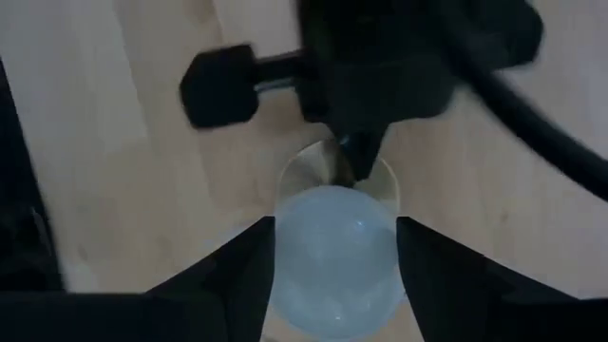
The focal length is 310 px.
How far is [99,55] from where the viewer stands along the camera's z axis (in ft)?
0.849

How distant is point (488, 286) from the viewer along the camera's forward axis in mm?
60

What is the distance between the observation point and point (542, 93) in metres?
0.225

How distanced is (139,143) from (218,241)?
10.8 cm

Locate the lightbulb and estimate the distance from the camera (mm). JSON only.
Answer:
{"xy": [332, 261], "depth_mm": 109}

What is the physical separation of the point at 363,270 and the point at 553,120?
213 millimetres

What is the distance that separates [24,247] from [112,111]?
0.150m

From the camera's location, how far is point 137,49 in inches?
10.02

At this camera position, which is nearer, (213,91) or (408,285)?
(408,285)

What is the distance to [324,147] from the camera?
9.57 inches

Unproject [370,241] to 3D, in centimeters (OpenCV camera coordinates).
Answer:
(2.2, 2.4, 10.9)

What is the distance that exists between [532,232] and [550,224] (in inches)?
0.55

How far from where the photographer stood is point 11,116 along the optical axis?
272mm

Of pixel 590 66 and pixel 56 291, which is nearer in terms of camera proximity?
pixel 590 66

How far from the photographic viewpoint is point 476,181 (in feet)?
0.777

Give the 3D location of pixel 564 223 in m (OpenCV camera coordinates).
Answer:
(0.196, 0.039, 0.233)

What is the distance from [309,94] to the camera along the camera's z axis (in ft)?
0.531

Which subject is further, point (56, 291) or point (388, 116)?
point (56, 291)
